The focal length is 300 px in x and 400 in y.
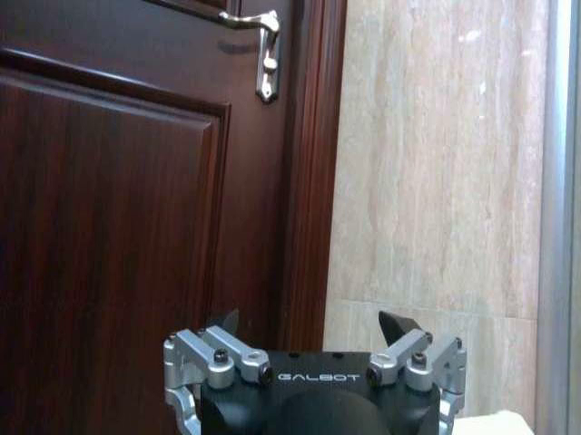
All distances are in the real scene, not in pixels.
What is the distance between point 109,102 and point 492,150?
2.517 feet

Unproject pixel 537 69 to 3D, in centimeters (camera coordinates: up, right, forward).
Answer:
(26.6, 54.7, 66.2)

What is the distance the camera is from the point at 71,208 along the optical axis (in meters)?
0.506

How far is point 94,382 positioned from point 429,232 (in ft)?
2.143

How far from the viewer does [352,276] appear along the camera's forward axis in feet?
1.728

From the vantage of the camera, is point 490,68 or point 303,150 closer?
point 303,150

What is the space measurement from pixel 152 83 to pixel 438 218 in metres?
0.589

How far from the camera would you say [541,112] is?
2.161 ft

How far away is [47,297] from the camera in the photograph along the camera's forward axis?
0.494m

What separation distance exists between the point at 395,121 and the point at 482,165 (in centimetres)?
21.2

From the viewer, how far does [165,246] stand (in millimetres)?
545

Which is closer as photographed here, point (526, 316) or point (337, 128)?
point (337, 128)

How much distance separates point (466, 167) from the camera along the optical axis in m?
0.599

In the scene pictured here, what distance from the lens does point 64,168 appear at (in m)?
0.505

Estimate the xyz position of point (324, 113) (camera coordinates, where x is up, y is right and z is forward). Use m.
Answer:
(0.145, 0.047, 0.509)

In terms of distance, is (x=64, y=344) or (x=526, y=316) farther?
(x=526, y=316)

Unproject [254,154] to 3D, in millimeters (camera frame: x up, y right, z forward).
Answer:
(106, -87, 592)

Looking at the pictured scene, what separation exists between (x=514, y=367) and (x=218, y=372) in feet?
2.310

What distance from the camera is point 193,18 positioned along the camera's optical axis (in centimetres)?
57.0

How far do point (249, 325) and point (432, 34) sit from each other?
1.899ft

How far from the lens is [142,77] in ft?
1.779
